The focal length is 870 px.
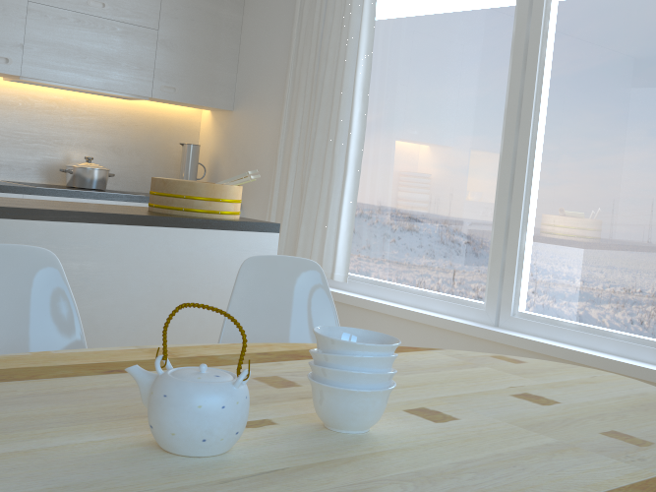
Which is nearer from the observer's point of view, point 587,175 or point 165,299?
point 165,299

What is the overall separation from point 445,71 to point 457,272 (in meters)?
1.04

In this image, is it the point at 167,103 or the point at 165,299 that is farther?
the point at 167,103

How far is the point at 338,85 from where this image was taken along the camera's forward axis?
482 cm

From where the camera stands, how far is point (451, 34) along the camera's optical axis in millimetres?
4425

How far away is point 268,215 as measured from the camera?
17.4 feet

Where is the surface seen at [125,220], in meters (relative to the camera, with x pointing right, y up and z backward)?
(-0.73, 0.09, -3.18)

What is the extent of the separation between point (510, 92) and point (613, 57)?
1.77ft

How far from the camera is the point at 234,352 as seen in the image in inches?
79.7

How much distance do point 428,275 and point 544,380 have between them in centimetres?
246

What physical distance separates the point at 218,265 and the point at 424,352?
55.0 inches

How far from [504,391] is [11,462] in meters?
1.07

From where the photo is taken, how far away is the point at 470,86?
432 cm

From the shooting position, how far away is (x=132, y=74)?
17.3 ft

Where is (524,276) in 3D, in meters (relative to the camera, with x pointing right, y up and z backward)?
(0.92, -0.14, -4.03)

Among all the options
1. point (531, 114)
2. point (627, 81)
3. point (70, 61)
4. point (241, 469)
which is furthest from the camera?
point (70, 61)

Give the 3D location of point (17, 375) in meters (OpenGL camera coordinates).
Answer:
(-0.57, -0.23, -1.64)

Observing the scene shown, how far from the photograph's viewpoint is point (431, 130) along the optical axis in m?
4.52

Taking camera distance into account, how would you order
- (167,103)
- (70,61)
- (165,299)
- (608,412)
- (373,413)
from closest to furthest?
(373,413)
(608,412)
(165,299)
(70,61)
(167,103)

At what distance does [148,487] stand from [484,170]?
10.9 ft

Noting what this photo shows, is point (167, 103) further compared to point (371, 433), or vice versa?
point (167, 103)

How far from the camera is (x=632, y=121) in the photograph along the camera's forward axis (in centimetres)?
362

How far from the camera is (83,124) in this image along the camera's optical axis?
18.2 feet
